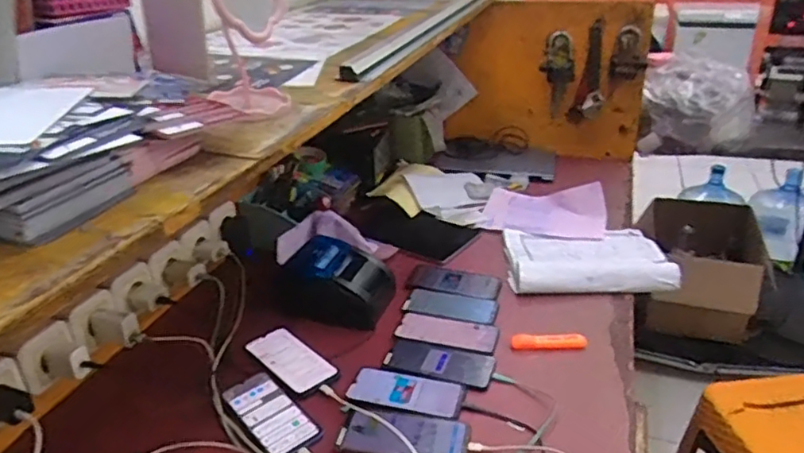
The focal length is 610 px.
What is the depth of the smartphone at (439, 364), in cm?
95.1
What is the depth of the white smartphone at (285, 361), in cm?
96.0
